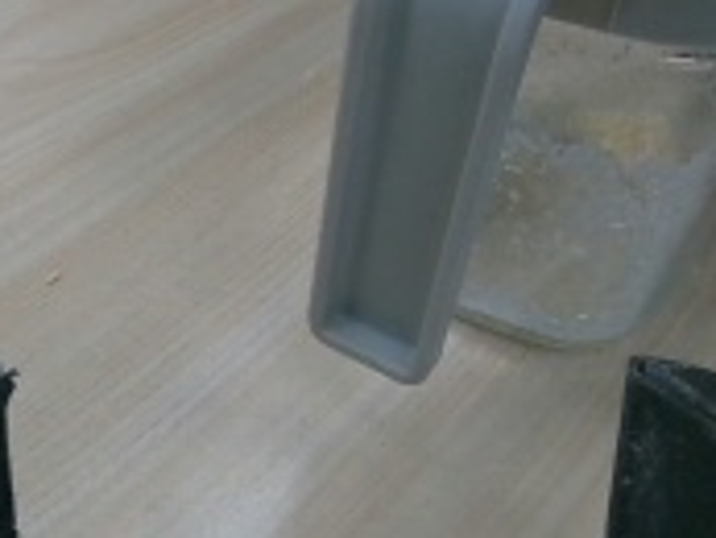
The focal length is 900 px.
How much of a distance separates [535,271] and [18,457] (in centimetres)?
10.1

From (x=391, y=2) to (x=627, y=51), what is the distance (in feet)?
0.134

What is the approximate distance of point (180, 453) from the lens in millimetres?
159

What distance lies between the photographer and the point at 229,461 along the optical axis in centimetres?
16.0

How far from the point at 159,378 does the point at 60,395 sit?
0.019 meters

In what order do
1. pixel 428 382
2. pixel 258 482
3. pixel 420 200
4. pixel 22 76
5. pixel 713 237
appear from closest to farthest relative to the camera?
pixel 420 200, pixel 258 482, pixel 428 382, pixel 713 237, pixel 22 76

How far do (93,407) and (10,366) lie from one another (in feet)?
0.066

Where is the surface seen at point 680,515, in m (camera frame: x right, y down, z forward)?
(0.031, 0.024, 0.090)

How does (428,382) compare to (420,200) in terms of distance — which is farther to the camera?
(428,382)

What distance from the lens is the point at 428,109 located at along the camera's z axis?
0.124m

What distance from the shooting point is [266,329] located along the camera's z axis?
0.183 metres

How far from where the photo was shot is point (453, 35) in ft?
0.386

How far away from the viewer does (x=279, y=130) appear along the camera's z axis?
23.2 cm

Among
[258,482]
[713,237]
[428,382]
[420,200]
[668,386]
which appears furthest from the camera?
[713,237]

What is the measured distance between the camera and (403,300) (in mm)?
140

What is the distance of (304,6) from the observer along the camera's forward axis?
276 millimetres

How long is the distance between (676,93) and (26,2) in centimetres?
19.9

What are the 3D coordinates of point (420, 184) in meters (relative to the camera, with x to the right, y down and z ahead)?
(0.008, -0.012, 0.129)

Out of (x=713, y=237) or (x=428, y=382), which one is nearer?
(x=428, y=382)

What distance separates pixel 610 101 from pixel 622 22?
0.050 ft

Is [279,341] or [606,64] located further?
[279,341]

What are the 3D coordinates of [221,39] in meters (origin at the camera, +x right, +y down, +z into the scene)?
(-0.040, -0.065, 0.260)

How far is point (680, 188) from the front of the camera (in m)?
0.160
